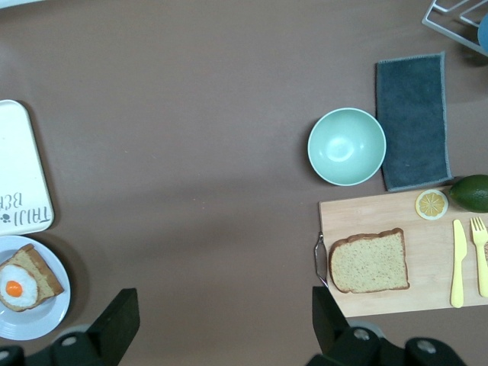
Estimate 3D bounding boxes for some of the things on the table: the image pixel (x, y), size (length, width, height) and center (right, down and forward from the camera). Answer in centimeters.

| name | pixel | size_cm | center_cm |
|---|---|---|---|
| mint green bowl | [346, 146] | [13.4, 12.6, 4.4] | [18.1, -6.3, 53.4] |

